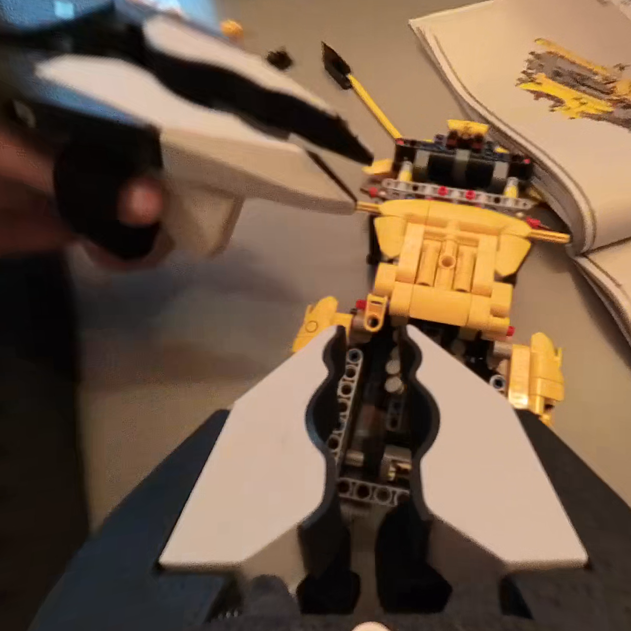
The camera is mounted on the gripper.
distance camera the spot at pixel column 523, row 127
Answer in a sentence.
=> The range from the camera to the spot at pixel column 523, row 127 is 27.4 centimeters.
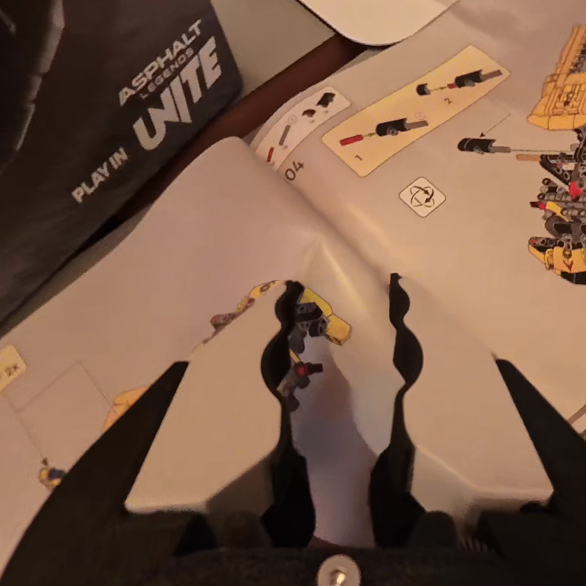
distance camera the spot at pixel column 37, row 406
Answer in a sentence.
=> The range from the camera to the spot at pixel column 37, row 406 is 17.1 centimeters.
